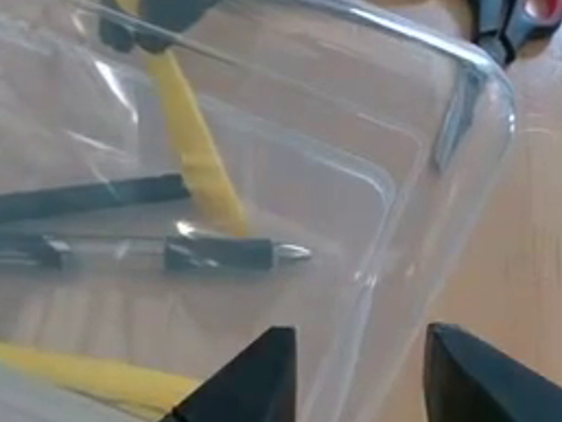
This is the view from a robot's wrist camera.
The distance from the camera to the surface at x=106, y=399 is 21 centimeters.
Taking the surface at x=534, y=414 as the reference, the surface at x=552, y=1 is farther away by 33 centimeters.
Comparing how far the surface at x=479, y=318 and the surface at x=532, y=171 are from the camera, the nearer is the surface at x=479, y=318.
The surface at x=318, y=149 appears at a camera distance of 29 centimeters.
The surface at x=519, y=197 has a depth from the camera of 31 centimeters.
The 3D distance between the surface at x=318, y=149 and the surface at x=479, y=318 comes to 9 centimeters.
